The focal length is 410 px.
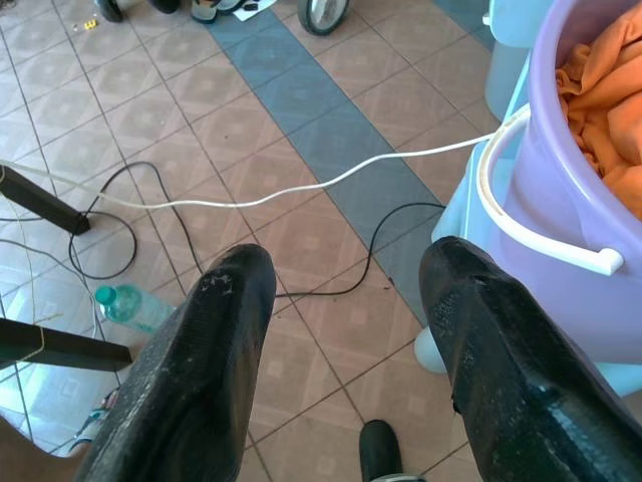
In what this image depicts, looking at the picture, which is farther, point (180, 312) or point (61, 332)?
point (61, 332)

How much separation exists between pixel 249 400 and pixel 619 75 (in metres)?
0.31

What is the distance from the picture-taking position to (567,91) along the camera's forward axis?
28.0cm

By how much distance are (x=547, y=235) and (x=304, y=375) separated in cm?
61.3

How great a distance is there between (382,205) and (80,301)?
2.344 ft

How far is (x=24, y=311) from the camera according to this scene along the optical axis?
912mm

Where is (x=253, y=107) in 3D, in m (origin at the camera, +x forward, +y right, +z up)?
(1.037, -0.179, 0.343)

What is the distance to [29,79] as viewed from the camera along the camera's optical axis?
1.16 meters

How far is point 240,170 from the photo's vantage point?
3.203 feet

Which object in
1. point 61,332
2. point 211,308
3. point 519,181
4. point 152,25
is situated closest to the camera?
point 211,308

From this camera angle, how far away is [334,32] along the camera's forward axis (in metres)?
1.10

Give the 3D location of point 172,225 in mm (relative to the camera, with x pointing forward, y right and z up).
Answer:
(948, -355, 37)

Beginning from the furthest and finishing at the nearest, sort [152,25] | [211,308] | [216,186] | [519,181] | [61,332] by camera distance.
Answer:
[152,25] → [216,186] → [61,332] → [519,181] → [211,308]

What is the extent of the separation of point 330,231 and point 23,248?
74.7 centimetres

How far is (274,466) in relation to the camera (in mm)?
727

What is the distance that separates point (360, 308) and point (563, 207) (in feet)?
2.02

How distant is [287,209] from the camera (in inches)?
36.44

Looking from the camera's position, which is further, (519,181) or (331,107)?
(331,107)

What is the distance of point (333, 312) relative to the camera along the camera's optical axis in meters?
0.83

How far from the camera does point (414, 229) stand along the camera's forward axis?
2.874 ft

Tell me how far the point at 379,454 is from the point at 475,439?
68.6 centimetres

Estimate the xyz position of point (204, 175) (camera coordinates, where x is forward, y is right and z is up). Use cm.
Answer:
(98.3, -29.0, 16.1)

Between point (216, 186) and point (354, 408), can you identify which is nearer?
point (354, 408)
